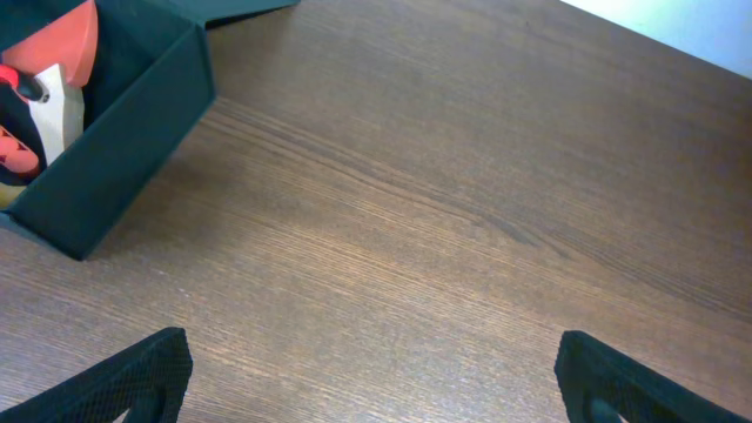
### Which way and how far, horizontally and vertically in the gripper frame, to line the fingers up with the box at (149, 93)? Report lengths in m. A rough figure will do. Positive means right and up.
-0.16, 0.04

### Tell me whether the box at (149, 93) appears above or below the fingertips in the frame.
above

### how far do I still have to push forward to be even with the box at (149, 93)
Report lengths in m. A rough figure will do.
0.20

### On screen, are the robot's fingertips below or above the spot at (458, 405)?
above

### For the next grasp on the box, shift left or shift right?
left

